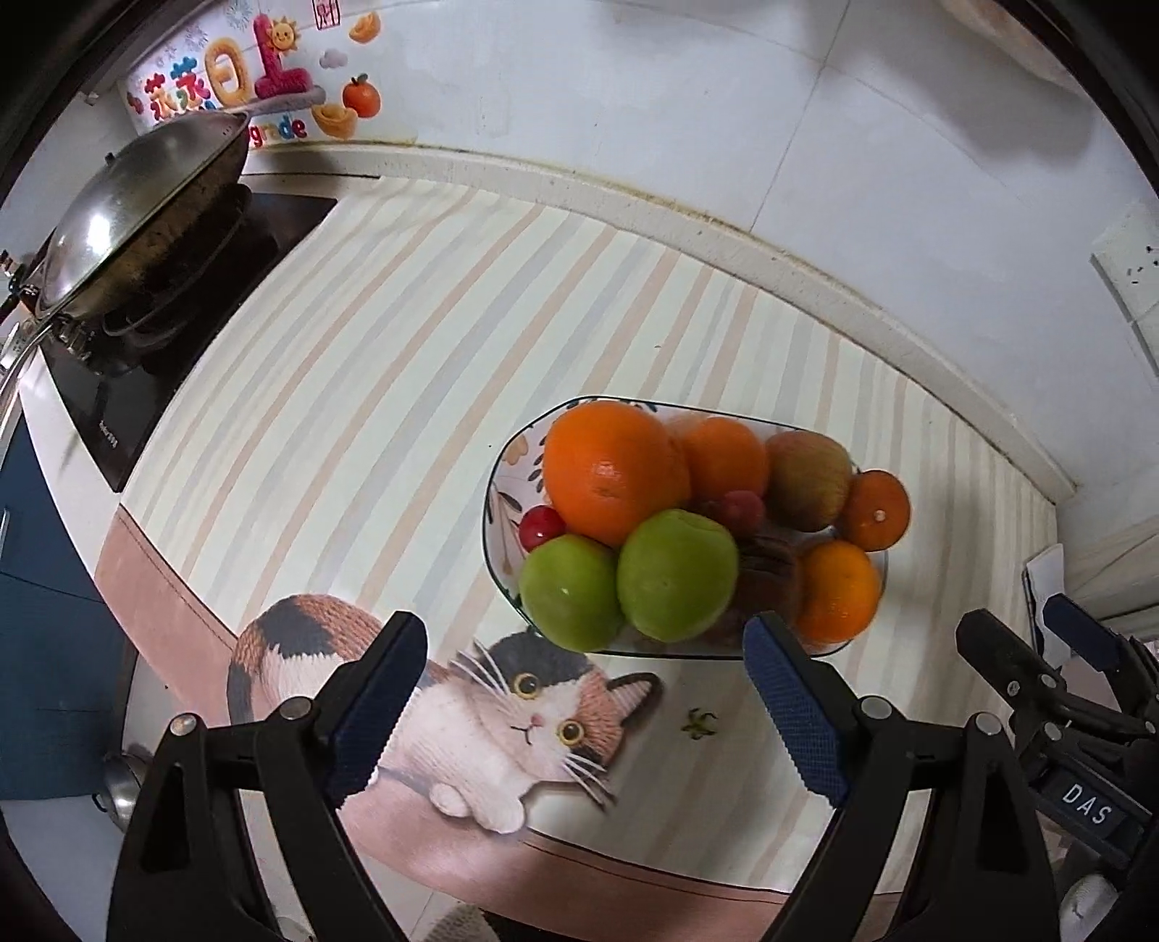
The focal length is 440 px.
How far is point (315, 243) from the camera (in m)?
0.353
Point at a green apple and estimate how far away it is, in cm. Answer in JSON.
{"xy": [678, 570], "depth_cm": 17.9}
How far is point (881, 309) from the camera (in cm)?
32.5
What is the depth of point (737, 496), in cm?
21.8
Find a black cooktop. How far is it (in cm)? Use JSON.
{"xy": [272, 224], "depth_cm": 36.3}
